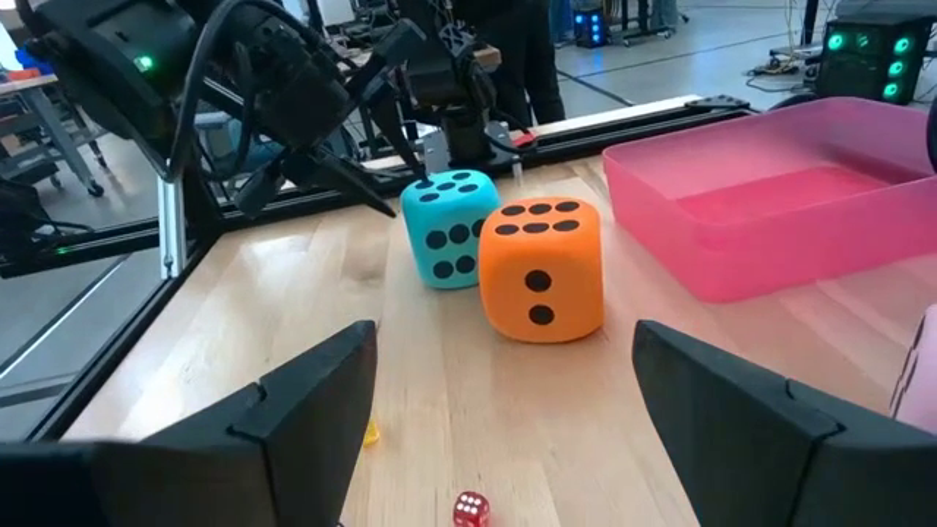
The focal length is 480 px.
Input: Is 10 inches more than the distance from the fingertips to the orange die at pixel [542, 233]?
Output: Yes.
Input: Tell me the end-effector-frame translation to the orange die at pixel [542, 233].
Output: Right 1.5 inches, down 1.4 inches and forward 7.7 inches.
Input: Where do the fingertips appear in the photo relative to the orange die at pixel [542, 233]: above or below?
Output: Below.
